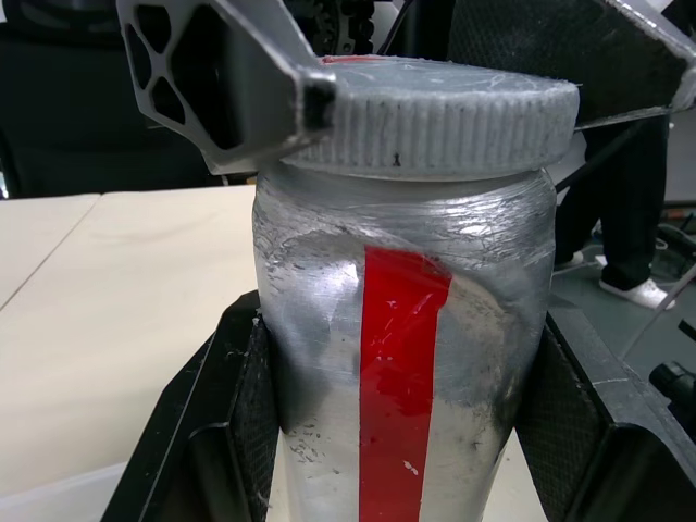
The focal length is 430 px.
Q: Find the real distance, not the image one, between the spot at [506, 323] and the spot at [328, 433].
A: 34 millimeters.
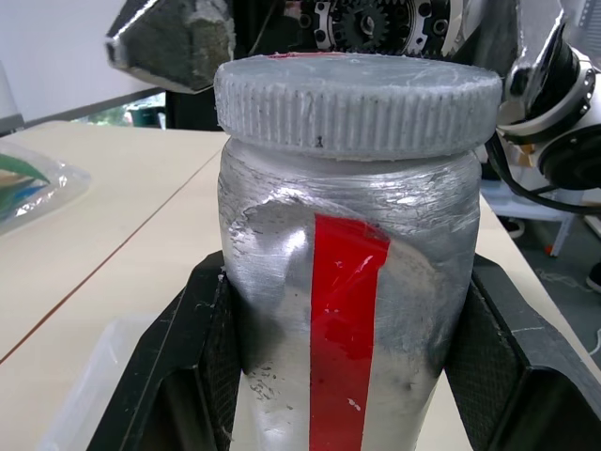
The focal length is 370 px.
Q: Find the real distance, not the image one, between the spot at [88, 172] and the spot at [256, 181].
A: 487 millimeters.
